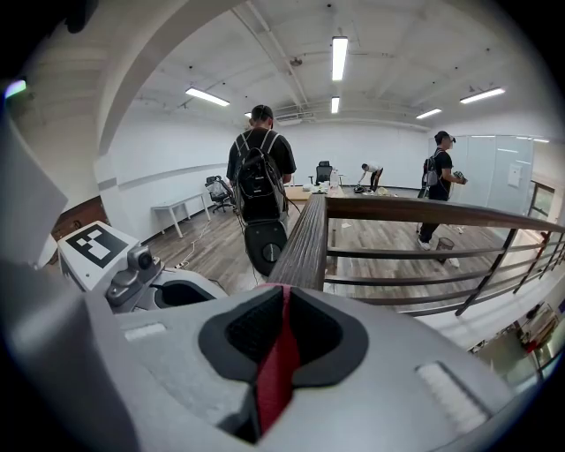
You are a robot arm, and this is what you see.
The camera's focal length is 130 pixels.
How much distance separates the camera from pixel x=167, y=235? (Unit: m) Roughly is fine. Number only. 2.5
How much distance separates the camera from pixel x=315, y=110? (Unit: m) Roughly is fine. Number only. 3.9
How much distance separates the camera from pixel x=352, y=120? (Unit: m) Roughly is fine. Number only. 3.9
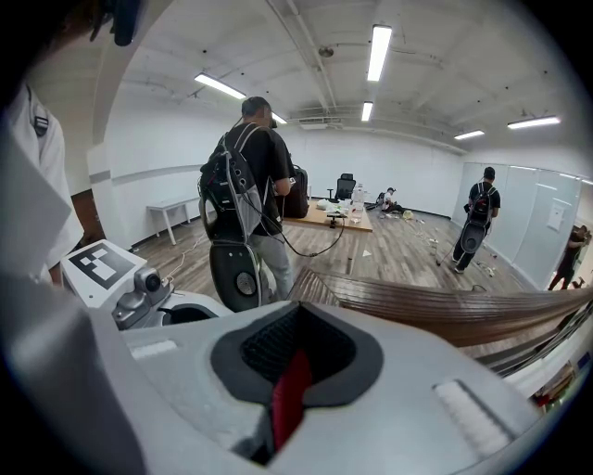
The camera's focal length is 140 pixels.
How much distance separates the camera from pixel x=321, y=109? (Unit: m) Roughly is fine. Number only. 3.6
How much distance separates the camera from pixel x=405, y=240? (Unit: m) Roughly is fine. Number only. 2.3
How much distance separates the camera from pixel x=350, y=222? (Unit: m) Roughly is fine. Number only. 1.0
